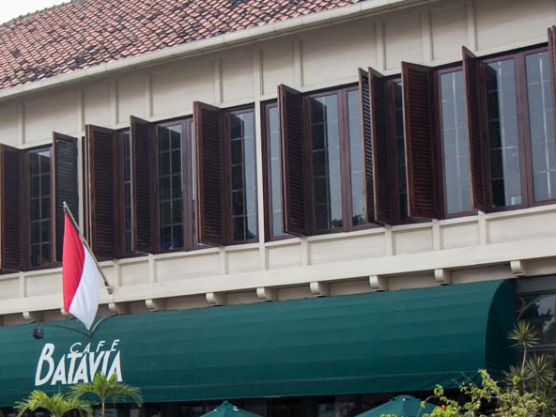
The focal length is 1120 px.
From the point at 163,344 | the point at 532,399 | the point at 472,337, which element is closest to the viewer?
the point at 532,399

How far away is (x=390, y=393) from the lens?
65.4 feet

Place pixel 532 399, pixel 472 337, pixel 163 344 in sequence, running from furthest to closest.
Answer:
pixel 163 344
pixel 472 337
pixel 532 399

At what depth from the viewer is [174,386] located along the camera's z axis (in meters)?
20.8

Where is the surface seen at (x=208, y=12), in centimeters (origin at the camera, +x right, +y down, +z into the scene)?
(-152, -414, 2432)

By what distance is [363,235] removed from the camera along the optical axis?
68.0 feet

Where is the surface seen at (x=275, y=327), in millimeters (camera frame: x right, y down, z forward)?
(-44, 2148, 20240)

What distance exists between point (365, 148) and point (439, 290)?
3040mm

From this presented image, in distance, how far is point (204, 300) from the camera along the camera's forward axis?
73.1ft

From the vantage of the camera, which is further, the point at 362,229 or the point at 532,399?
the point at 362,229

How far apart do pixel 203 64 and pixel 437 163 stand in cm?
563

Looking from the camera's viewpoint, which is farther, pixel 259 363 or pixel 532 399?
pixel 259 363

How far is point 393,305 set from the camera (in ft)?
63.6

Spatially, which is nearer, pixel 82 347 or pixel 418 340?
pixel 418 340

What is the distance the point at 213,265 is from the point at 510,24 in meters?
7.04

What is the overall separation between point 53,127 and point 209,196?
4.92 m

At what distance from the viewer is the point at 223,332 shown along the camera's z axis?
20.8 m

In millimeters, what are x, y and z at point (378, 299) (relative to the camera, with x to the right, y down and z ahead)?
(1744, 1588, 19708)

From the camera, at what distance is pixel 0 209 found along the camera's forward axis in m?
24.8

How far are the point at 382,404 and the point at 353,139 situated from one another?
196 inches

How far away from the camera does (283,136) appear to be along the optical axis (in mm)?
21393

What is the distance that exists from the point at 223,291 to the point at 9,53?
33.7 feet

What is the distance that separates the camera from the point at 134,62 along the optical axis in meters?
23.1
